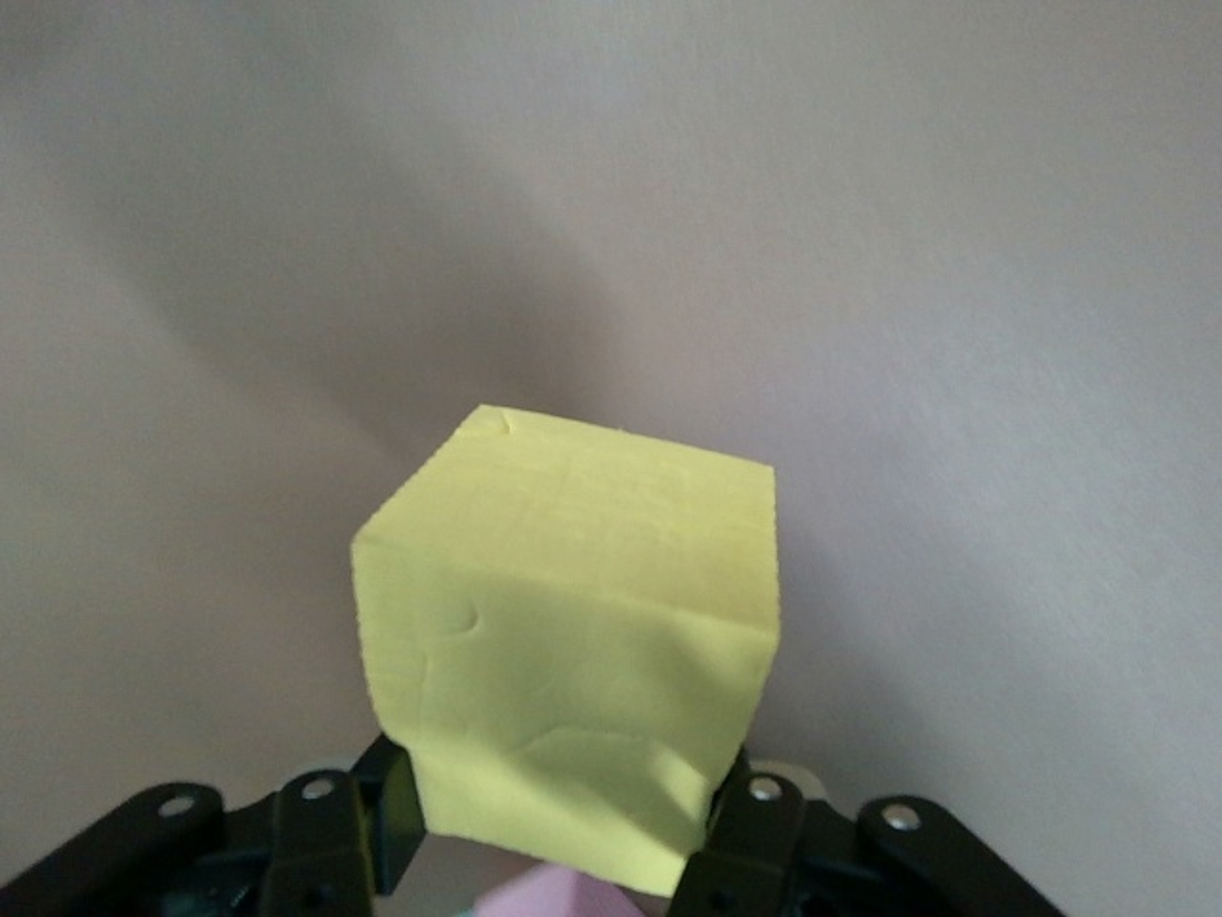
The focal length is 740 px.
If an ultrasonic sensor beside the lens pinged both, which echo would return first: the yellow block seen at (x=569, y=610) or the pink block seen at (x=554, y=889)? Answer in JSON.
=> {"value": "the yellow block"}
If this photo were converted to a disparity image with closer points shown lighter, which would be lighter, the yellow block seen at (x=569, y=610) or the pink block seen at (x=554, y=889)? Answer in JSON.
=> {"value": "the yellow block"}
